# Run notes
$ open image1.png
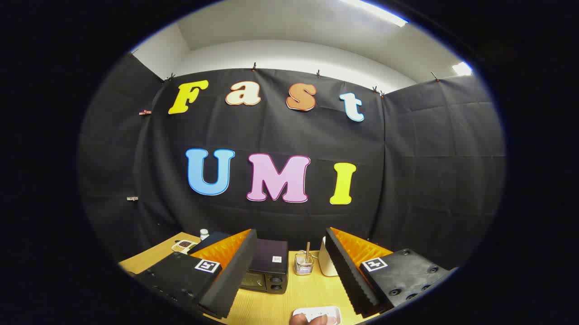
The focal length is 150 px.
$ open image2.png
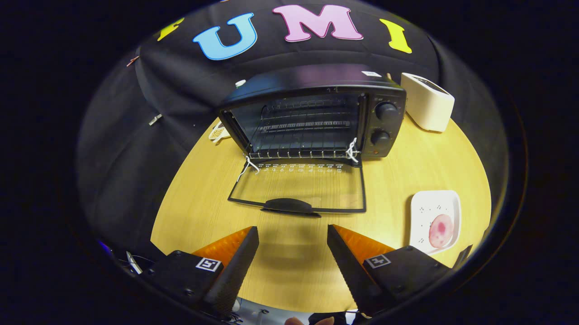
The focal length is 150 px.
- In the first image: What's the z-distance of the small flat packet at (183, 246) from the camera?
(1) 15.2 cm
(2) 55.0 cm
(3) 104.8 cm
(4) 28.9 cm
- (2) 55.0 cm
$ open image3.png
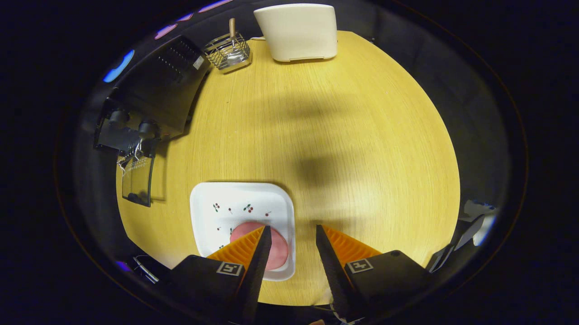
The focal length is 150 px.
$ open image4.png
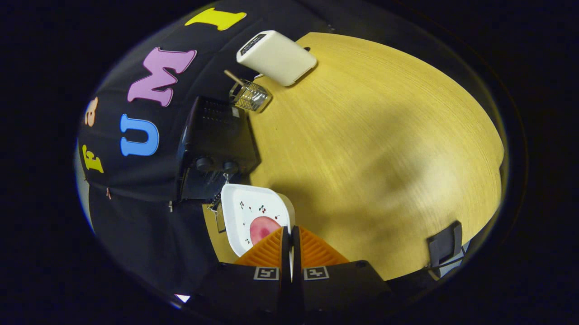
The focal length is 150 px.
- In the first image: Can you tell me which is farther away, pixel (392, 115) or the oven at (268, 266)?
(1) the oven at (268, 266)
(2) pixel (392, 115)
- (2) pixel (392, 115)
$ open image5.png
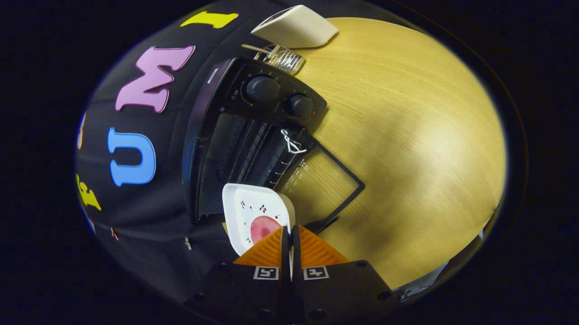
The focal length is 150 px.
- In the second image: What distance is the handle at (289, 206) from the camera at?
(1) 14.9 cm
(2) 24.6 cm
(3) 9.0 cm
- (2) 24.6 cm
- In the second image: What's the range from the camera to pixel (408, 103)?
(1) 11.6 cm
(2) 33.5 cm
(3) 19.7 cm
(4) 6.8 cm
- (2) 33.5 cm
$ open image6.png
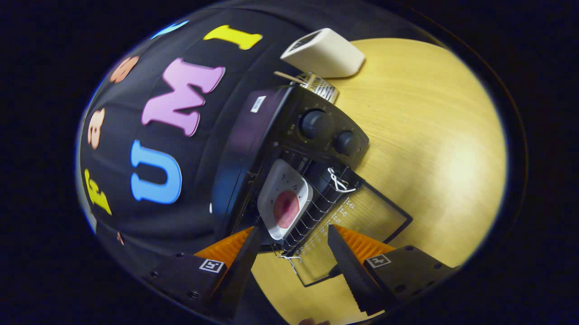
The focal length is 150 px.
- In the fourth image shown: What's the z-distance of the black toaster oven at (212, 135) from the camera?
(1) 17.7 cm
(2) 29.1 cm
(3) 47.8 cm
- (2) 29.1 cm
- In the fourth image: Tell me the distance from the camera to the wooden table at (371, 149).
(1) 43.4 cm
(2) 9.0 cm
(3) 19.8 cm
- (3) 19.8 cm
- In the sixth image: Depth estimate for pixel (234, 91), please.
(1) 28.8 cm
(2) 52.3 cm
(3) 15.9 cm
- (2) 52.3 cm
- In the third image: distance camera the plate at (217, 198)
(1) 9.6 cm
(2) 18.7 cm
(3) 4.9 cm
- (2) 18.7 cm
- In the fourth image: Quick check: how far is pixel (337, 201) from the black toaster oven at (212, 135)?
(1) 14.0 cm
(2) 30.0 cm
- (2) 30.0 cm
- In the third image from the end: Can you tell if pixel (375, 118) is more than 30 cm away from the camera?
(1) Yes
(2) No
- (2) No
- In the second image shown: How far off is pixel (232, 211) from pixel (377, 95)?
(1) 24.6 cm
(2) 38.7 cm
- (2) 38.7 cm
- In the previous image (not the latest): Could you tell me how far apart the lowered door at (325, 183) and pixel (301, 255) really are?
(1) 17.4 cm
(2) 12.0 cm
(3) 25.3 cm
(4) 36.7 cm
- (1) 17.4 cm
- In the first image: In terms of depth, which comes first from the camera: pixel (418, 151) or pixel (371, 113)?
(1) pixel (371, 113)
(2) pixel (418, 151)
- (2) pixel (418, 151)
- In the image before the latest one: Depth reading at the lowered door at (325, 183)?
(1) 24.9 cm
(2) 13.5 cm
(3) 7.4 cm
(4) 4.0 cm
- (1) 24.9 cm
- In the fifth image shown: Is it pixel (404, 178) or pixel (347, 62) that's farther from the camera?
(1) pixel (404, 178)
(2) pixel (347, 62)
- (2) pixel (347, 62)
